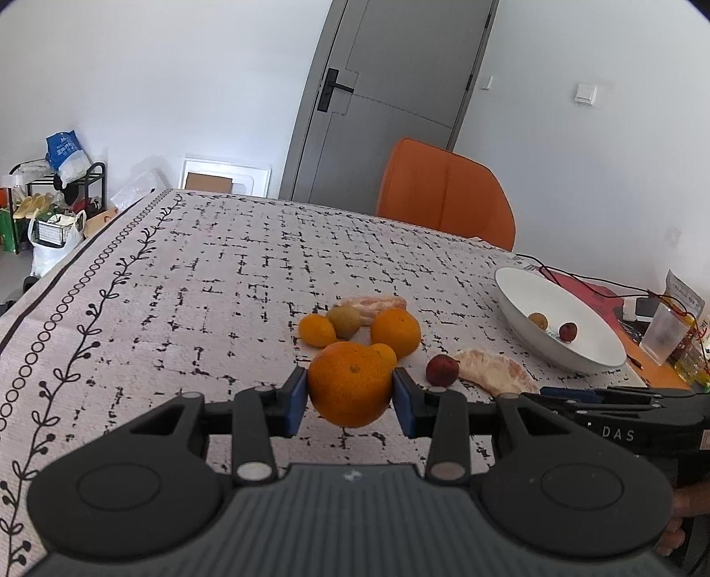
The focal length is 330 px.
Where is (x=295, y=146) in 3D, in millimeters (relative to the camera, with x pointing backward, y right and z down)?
(-1531, -287, -757)

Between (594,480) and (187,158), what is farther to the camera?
(187,158)

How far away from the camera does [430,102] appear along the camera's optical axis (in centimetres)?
154.4

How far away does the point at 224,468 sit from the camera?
0.135 meters

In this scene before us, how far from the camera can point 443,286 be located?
381mm

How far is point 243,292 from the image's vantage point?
26.1 centimetres

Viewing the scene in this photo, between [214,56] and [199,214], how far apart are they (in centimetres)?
140.1

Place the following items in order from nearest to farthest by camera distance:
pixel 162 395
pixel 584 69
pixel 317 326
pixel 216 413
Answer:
pixel 216 413, pixel 162 395, pixel 317 326, pixel 584 69

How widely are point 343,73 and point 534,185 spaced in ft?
3.427

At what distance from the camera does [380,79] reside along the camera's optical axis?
4.668 feet

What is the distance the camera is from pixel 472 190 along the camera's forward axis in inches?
34.64

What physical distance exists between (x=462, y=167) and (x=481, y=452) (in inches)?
34.18

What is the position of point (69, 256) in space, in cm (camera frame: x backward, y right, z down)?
(-22.9, -27.3, -3.9)

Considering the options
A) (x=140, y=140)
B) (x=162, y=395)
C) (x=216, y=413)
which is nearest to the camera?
(x=216, y=413)

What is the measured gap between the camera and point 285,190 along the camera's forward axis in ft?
5.388

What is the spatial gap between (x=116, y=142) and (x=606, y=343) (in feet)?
6.569

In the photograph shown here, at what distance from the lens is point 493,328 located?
33.5 centimetres

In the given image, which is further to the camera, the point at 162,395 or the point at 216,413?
the point at 162,395

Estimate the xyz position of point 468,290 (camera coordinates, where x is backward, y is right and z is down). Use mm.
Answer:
(-402, 148, -9)

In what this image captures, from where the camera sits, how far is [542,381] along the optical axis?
273 millimetres

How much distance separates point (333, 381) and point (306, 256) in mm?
237

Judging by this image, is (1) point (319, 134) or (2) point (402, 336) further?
(1) point (319, 134)

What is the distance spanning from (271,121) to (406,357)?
1561 mm
